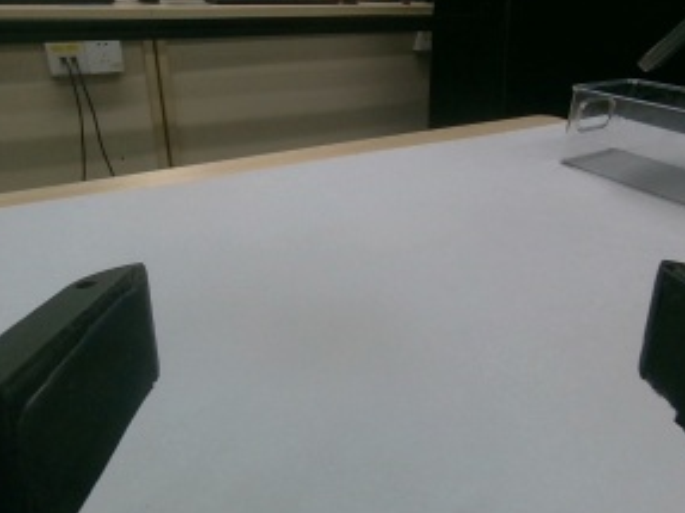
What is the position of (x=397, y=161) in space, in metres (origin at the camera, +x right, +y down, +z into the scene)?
(0.052, -0.091, 0.494)

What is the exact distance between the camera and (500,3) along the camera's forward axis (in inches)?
55.74

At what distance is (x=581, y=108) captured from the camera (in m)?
0.47

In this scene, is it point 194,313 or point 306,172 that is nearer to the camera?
point 194,313

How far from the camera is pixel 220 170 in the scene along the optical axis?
52.8 cm

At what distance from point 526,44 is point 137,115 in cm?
110.5

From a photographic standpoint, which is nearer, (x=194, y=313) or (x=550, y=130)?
(x=194, y=313)

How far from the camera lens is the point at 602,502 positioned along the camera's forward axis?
17.7 centimetres

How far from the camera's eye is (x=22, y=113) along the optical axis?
4.183 ft

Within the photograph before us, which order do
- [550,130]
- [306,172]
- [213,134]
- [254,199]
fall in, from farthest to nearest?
[213,134], [550,130], [306,172], [254,199]

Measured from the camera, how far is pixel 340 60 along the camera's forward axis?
5.560 ft

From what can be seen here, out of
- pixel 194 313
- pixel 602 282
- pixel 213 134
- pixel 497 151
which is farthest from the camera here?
pixel 213 134

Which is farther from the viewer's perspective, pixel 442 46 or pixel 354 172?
pixel 442 46

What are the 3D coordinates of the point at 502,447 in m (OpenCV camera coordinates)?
(0.061, 0.073, 0.197)

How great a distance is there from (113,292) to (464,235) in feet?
0.99

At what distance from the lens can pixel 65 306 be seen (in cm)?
7.5

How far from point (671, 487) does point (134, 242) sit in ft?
1.02

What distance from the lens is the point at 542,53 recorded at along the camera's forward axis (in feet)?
4.59

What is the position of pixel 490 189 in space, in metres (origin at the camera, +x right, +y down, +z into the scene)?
(0.124, -0.056, 0.435)

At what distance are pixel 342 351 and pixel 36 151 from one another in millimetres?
1375

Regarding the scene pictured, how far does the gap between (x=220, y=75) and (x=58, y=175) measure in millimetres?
526

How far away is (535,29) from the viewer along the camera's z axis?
1.40 metres

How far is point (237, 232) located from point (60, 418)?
0.960 feet
